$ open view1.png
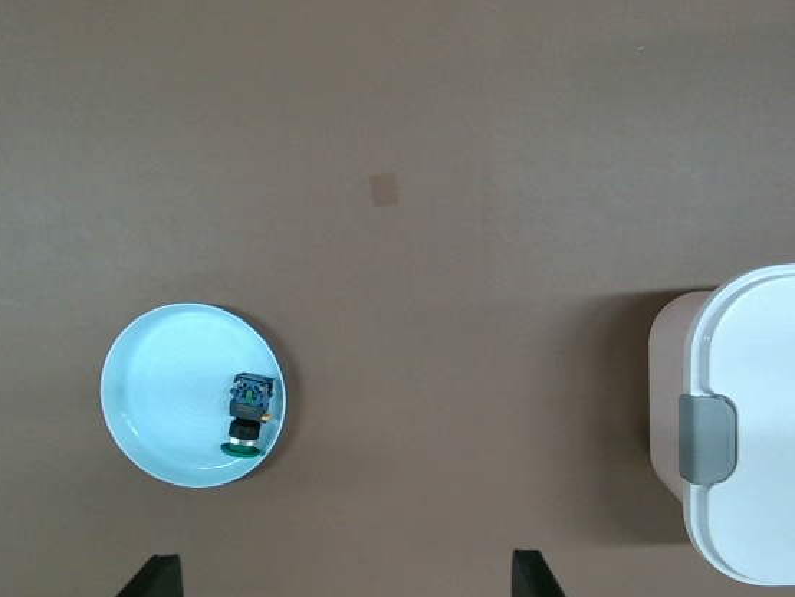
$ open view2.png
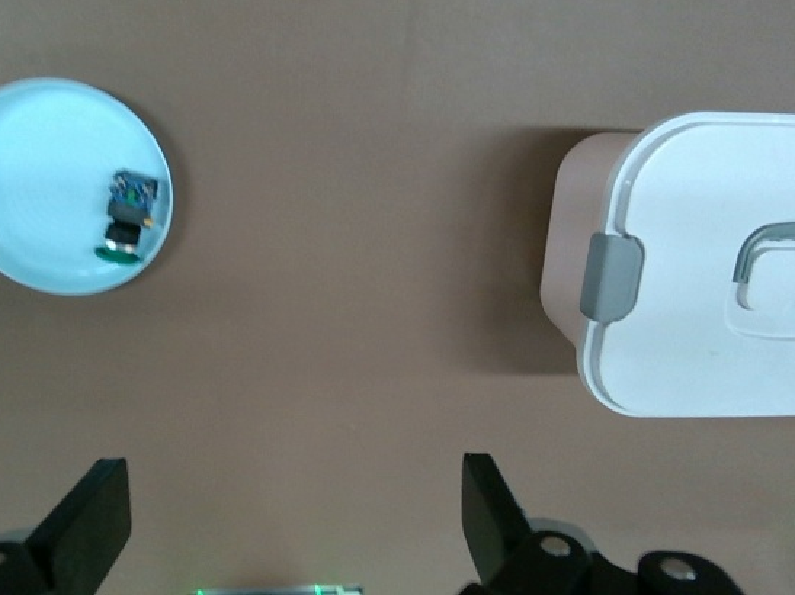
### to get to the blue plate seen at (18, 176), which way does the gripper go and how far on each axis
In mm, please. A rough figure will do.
267 millimetres left, 100 millimetres up, 335 millimetres forward

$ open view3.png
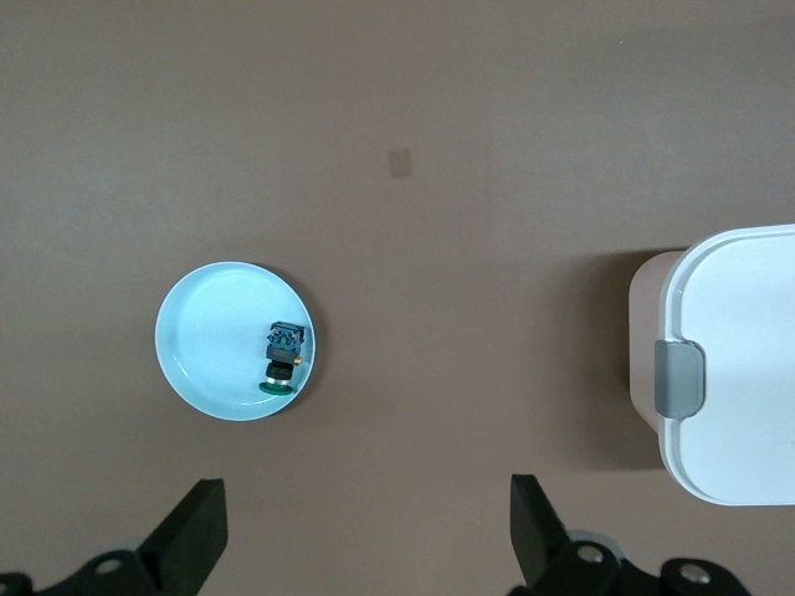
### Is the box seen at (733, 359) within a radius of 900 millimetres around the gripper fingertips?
yep

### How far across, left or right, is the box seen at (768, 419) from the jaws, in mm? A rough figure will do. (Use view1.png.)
276 millimetres right

